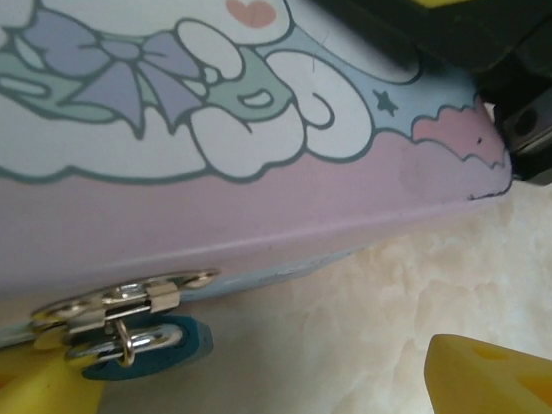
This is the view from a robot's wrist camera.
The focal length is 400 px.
How much is the distance from point x=541, y=72 to point x=530, y=242?
Options: 12 inches | 8 inches
8 inches
Given point x=522, y=102 and point x=524, y=255, return the one farther from the camera.
Options: point x=522, y=102 | point x=524, y=255
point x=524, y=255
How far away from the viewer does point x=530, y=242 sit?
Options: 19 inches | 13 inches | 9 inches
9 inches
Is point x=376, y=139 in excess of 6 inches from the lens?
Options: No | Yes
No
Compare the depth of point x=541, y=72 and point x=382, y=402; which is closer to the camera?
Options: point x=382, y=402 | point x=541, y=72
point x=541, y=72
What's the distance to point x=400, y=381 from the camera position?
Options: 6 inches | 11 inches
6 inches
